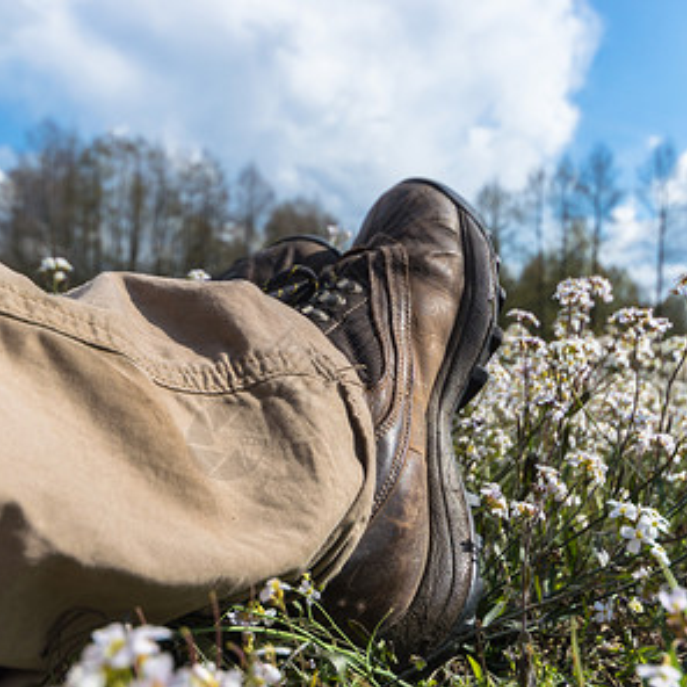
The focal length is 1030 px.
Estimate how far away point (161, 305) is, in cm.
53.3
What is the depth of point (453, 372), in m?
0.695
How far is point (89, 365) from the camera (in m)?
0.451
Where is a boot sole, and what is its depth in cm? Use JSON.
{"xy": [442, 467], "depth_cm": 62.0}
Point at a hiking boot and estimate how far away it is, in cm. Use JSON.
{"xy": [411, 405], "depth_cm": 62.3}
